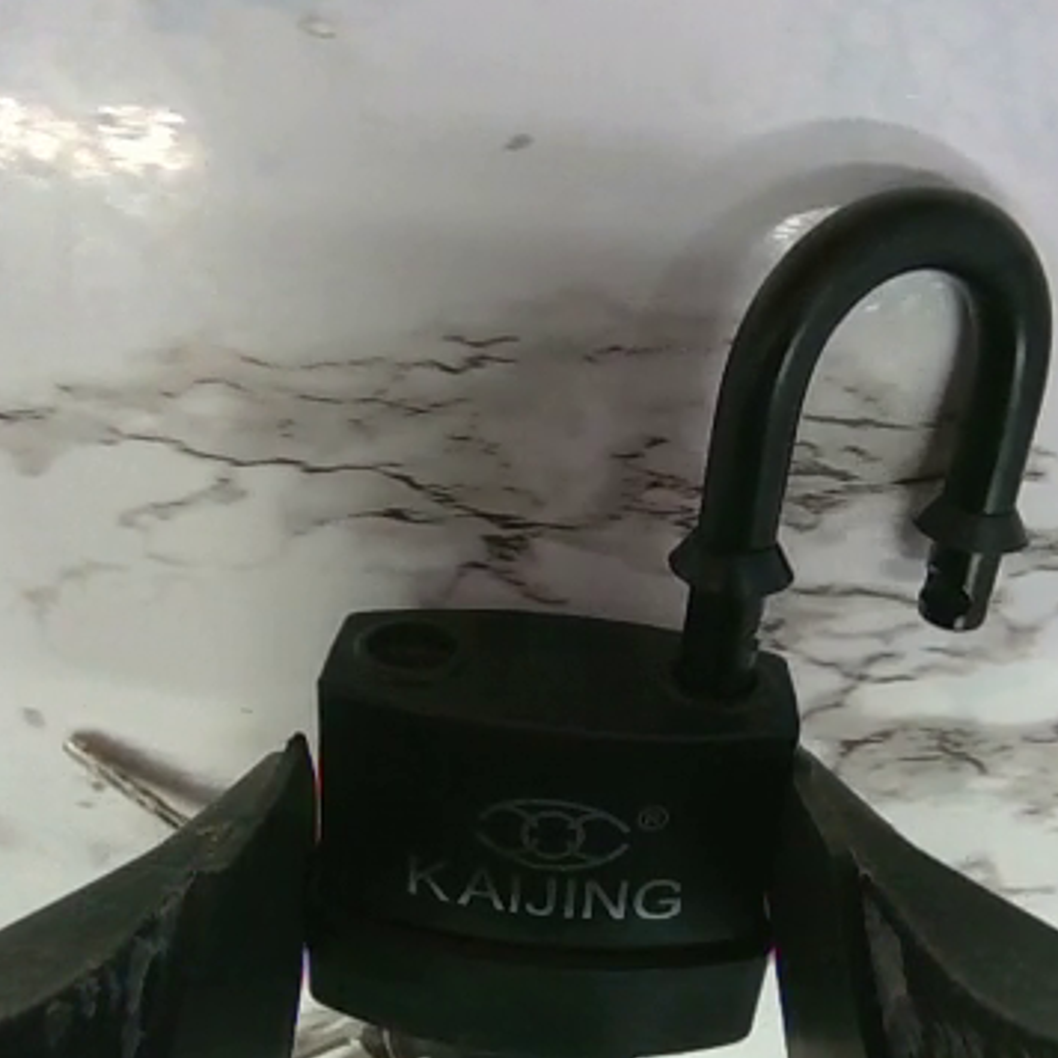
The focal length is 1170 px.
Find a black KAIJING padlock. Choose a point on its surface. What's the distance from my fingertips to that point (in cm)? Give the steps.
Where the fingertips would meet: pixel (545, 770), depth ≈ 14.9 cm
Black KAIJING padlock: pixel (557, 789), depth ≈ 12.3 cm
Ahead = object depth − fingertip depth = 12.3 − 14.9 = -2.6 cm
Right of the fingertips ≈ 0.2 cm
Down from the fingertips ≈ -0.1 cm
Total distance = √(ahead² + right² + down²) = √((-2.6)² + 0.2² + (-0.1)²) = 2.6 cm
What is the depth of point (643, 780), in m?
0.12
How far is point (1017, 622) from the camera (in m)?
0.16
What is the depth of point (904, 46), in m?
0.11
